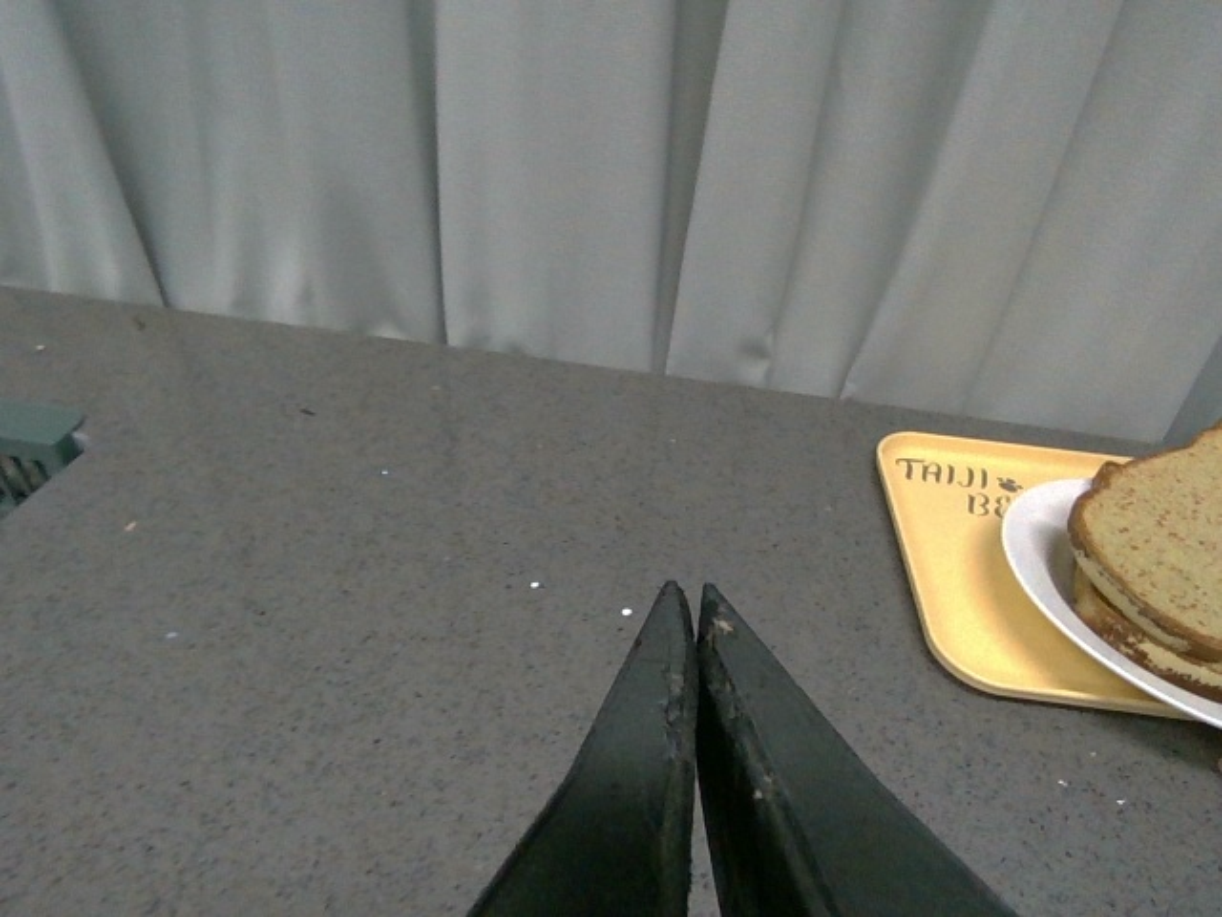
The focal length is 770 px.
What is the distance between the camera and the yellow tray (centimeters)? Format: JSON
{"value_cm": 51.2}
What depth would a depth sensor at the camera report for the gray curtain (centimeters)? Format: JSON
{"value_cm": 49.2}
